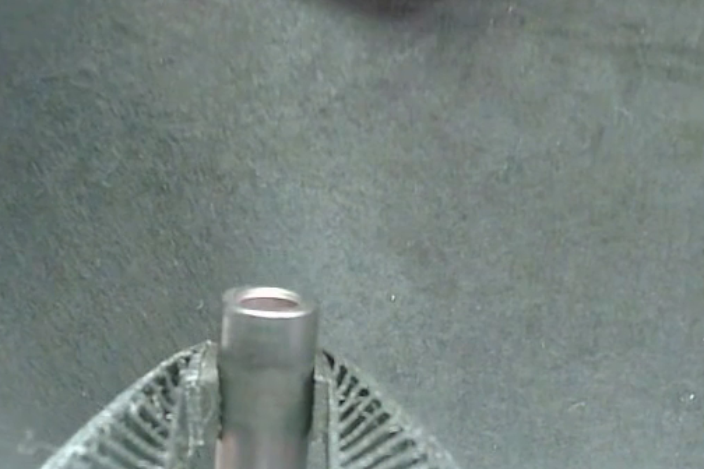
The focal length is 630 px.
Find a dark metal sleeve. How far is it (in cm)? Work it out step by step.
Position in the image: (268, 390)
Edges: (219, 388), (313, 393)
Size in the image = √((313 − 219)² + (393 − 388)²) = 94 px
Actual size ≈ 1.8 cm
Depth = focal length × actual size ÷ size in the image = 630 × 1.8 ÷ 94 = 12.1 cm
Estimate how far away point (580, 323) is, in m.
0.220
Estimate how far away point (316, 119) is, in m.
0.234
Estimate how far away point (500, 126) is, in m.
0.226
